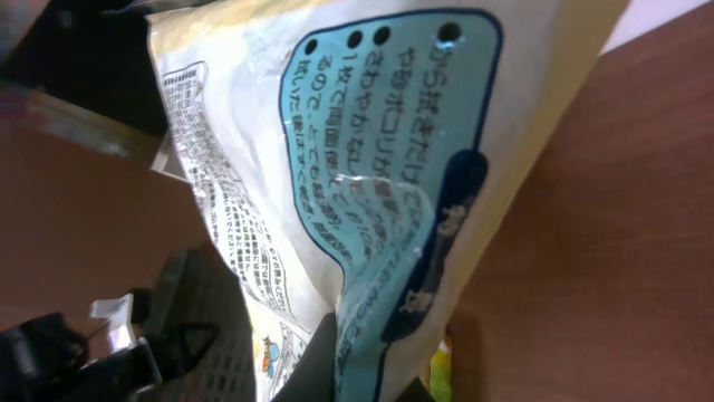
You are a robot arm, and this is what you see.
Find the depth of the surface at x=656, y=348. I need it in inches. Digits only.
11.6
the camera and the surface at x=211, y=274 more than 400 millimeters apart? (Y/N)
Y
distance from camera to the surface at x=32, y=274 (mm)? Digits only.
864
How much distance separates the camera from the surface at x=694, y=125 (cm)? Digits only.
32.9
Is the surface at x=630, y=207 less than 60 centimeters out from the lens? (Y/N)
Y
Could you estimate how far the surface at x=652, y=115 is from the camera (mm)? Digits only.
361
